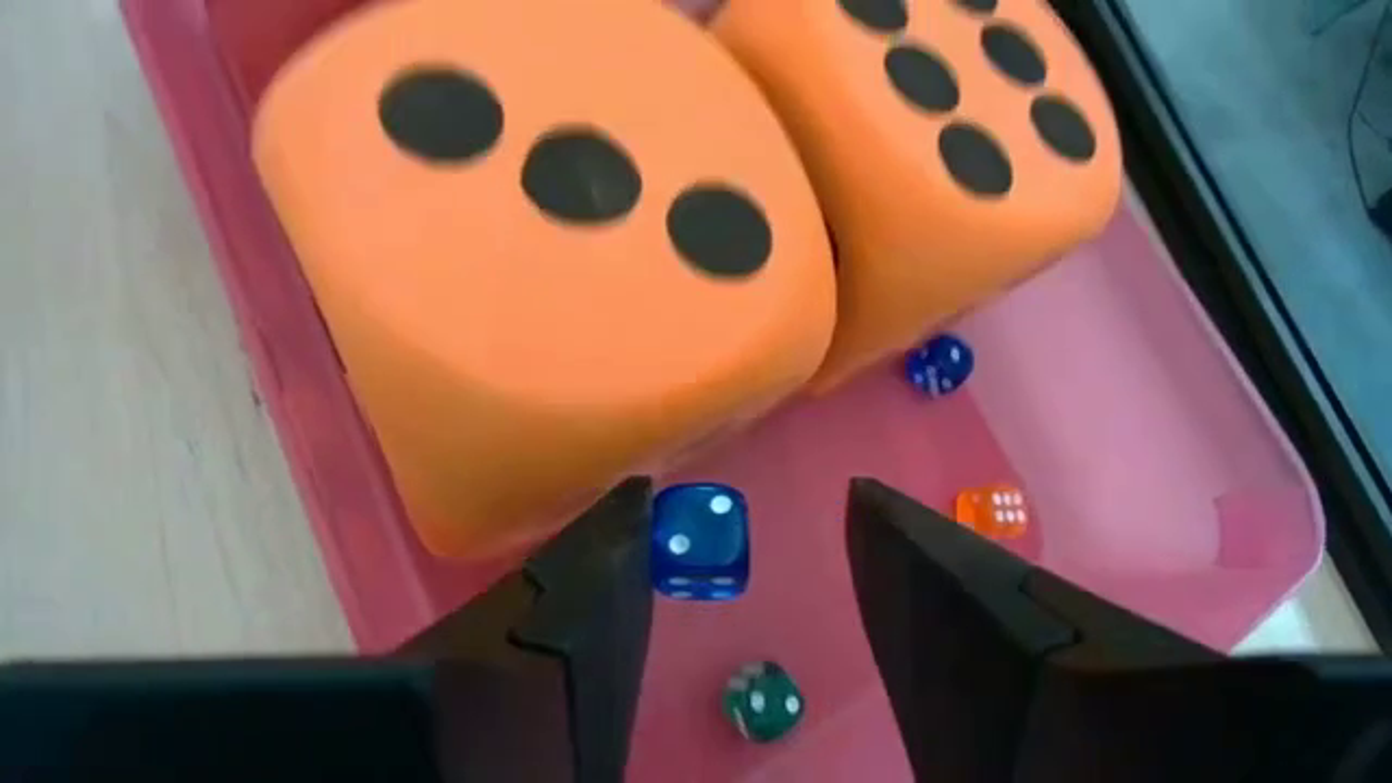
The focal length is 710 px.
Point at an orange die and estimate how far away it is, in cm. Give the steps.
Position in the image: (992, 512)
Edge pixels: (955, 512), (1027, 512)
Size in the image = 1027 - 955 = 72 px
Actual size ~ 2.0 cm
Depth = focal length * actual size / size in the image = 710 * 2.0 / 72 = 19.7 cm
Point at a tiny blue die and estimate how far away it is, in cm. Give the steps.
Position in the image: (699, 510)
Edge pixels: (700, 483), (700, 599)
Size in the image = 599 - 483 = 116 px
Actual size ~ 1.7 cm
Depth = focal length * actual size / size in the image = 710 * 1.7 / 116 = 10.4 cm
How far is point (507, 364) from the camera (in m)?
0.092
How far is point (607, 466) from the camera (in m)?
0.103
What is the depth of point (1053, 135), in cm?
13.9
